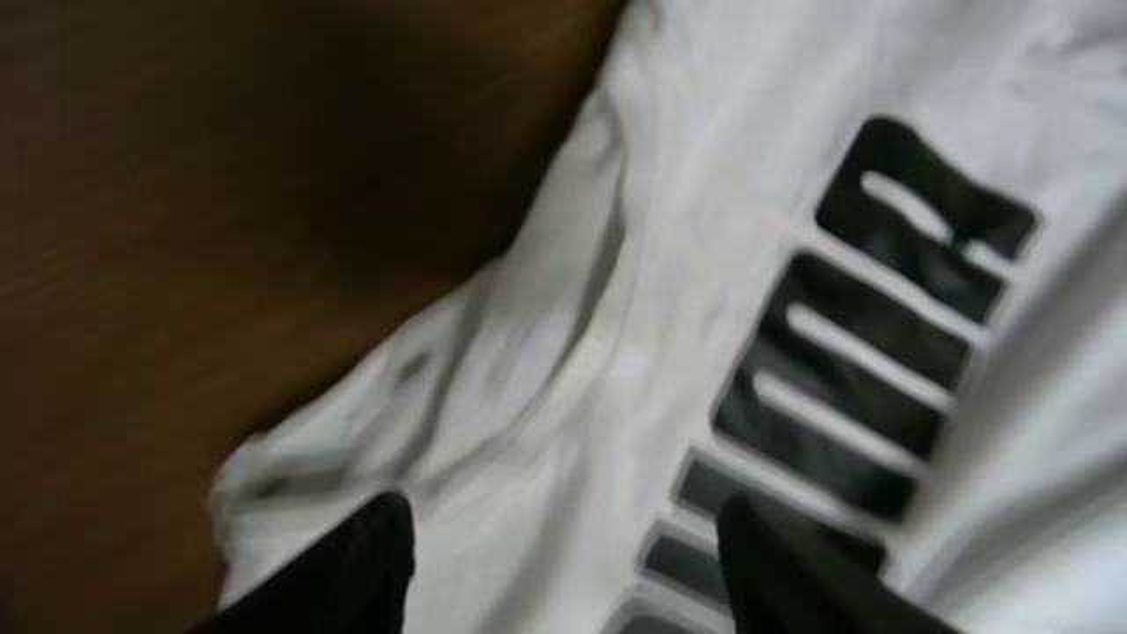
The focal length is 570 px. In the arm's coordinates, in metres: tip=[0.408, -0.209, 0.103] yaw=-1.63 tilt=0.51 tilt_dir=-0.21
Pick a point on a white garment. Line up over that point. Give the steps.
White garment: pixel (522, 411)
Going straight down, the gripper lands at: (539, 427)
Error right in the picture ≈ -0.006 m
Error up in the picture ≈ 0.006 m
Picture right, in the arm's axes = (cos(yaw), sin(yaw)) = (cos(-1.63), sin(-1.63)) = (-0.059, -0.998)
Picture up, in the arm's axes = (-sin(yaw), cos(yaw)) = (0.998, -0.059)
Move = error right × picture right + error up × picture up = -0.006 × (-0.059, -0.998) + 0.006 × (0.998, -0.059) = (0.006, 0.006) m
Goal = tip + move = (0.408, -0.209) + (0.006, 0.006) = (0.414, -0.203) m
Length of the move = √(0.006² + 0.006²) = 0.008 m
Lined up to begin with (within 0.02 m)? 0.008 < 0.02, so yes
